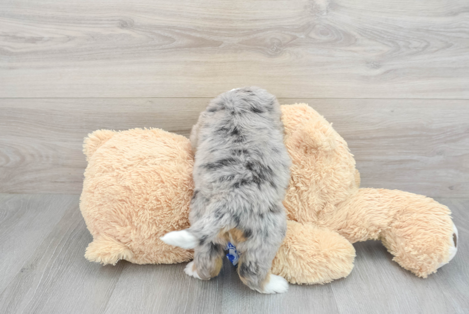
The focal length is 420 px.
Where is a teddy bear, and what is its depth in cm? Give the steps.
Pixel: (312, 204)
Opposite edges: (85, 184), (453, 224)
Apparent size = √((453 - 85)² + (224 - 184)²) = 370 px
Physical size ≈ 59.4 cm
Distance from the camera = focal length · physical size / apparent size = 420 · 59.4 / 370 = 67.4 cm
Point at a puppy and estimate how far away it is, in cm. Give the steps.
Pixel: (237, 188)
Opposite edges: (241, 280), (243, 88)
Apparent size = √((243 - 241)² + (280 - 88)²) = 192 px
Physical size ≈ 27.2 cm
Distance from the camera = focal length · physical size / apparent size = 420 · 27.2 / 192 = 59.5 cm
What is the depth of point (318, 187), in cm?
68.0
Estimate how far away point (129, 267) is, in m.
0.690
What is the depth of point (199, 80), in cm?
77.1
